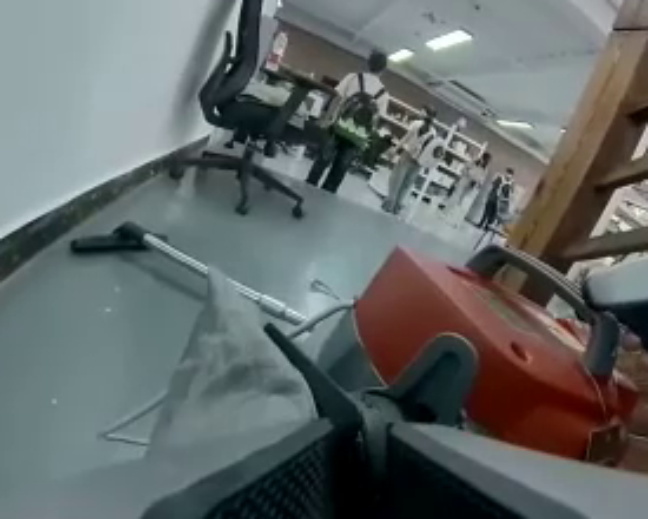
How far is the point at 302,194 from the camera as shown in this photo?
232.0 centimetres

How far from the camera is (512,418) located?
0.148 meters

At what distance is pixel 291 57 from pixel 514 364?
5.977 meters

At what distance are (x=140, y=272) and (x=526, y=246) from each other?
103.5 cm

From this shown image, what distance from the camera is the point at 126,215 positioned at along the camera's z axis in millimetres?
1050

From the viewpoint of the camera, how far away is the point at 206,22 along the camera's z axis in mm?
1262

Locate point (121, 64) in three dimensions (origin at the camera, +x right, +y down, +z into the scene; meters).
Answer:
(-0.521, -0.487, 0.777)

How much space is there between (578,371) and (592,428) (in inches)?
1.39

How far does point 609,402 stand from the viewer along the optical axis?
156mm

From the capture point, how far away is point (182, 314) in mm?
751

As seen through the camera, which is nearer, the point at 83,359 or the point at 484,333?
the point at 484,333

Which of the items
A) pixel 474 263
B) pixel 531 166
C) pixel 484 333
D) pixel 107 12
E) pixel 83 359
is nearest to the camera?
pixel 484 333

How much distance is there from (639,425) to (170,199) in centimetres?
160.3

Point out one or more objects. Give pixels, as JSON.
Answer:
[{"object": "dust bag", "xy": [222, 366]}]

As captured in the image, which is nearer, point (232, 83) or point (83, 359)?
point (83, 359)

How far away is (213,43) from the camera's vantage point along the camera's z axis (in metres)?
1.503

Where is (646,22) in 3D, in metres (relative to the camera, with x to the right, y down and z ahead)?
(0.876, -0.659, 0.637)

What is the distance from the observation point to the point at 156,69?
1.018 meters
